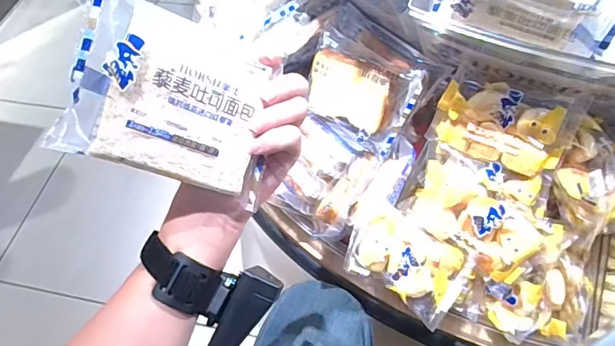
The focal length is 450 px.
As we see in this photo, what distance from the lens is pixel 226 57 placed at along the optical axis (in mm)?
303

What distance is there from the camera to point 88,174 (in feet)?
4.54

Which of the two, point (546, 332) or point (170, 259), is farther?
point (546, 332)

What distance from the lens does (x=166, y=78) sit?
284 mm

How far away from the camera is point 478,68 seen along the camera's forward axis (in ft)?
1.48

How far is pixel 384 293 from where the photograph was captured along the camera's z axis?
1.884ft

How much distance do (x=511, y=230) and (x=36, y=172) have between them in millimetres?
1415

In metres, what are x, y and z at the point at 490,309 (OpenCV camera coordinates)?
(0.205, 0.152, 0.498)

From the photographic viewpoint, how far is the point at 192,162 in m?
0.30

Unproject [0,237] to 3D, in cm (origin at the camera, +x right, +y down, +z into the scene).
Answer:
(-88.1, 18.6, 128.2)

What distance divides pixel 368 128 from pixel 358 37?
0.11 m

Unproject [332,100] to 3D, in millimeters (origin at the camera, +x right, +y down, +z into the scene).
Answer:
(31, -90, 552)

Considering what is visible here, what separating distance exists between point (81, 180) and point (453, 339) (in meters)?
1.21

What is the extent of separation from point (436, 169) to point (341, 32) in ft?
0.68

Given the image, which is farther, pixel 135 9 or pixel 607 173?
pixel 607 173

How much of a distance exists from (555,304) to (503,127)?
0.20 m

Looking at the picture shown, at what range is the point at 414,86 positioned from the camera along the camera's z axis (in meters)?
0.49

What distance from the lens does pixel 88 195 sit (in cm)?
137.8

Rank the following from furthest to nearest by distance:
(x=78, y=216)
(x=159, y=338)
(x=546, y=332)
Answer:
(x=78, y=216), (x=546, y=332), (x=159, y=338)

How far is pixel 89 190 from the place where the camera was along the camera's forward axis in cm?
137.7

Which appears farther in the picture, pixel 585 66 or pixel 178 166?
pixel 585 66

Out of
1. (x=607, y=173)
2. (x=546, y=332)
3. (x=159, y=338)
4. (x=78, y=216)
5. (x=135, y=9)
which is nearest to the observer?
(x=135, y=9)

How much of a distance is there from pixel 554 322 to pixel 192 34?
1.509 feet
